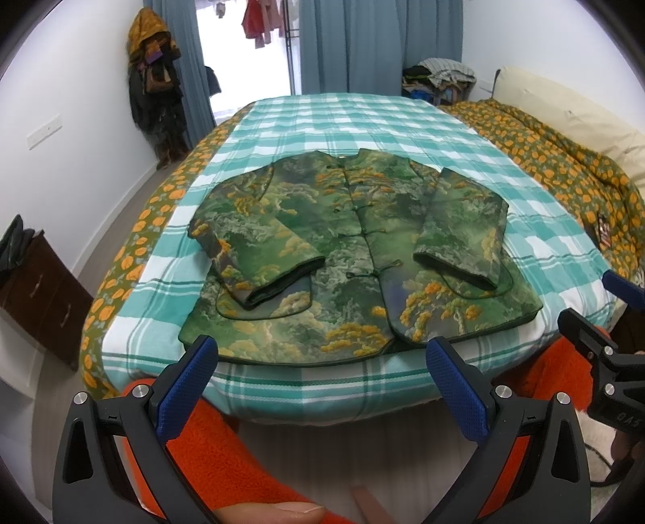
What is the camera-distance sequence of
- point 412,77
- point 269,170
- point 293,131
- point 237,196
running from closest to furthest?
point 237,196, point 269,170, point 293,131, point 412,77

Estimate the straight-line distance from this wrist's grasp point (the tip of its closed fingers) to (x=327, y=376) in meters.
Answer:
0.175

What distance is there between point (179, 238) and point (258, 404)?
389 millimetres

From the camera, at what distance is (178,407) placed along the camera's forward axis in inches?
2.66

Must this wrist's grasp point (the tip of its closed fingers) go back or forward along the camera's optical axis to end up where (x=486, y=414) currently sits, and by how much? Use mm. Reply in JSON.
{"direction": "back", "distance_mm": 76}

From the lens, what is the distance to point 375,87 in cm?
187.2

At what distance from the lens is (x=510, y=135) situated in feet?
2.741

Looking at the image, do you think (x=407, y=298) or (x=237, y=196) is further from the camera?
(x=237, y=196)

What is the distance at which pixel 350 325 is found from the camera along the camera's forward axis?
0.956 ft

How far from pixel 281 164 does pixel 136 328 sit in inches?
19.87

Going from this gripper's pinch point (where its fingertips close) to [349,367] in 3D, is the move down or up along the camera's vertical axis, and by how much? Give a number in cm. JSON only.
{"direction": "down", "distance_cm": 8.4}

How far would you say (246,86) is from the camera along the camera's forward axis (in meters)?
2.361

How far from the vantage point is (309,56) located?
169.6 cm

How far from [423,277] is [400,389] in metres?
0.157

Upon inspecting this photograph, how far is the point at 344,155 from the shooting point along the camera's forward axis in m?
0.694

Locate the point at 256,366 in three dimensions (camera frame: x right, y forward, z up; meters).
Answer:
(-0.078, 0.282, -0.120)

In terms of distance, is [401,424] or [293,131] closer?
[401,424]

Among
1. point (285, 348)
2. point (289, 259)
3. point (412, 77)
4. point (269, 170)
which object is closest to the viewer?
point (285, 348)

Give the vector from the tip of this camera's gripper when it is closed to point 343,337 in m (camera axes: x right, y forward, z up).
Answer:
(0.027, 0.152, -0.046)

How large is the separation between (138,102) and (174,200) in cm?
190.9

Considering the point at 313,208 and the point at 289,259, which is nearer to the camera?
the point at 289,259

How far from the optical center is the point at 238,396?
263 millimetres

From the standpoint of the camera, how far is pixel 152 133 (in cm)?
169.6

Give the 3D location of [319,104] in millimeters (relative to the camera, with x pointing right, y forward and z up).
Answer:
(-8, 1228, 964)

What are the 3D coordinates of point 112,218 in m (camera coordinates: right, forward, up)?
(-1.746, 1.504, 0.421)

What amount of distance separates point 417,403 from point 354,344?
0.475ft

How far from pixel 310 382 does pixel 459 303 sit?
0.219 m
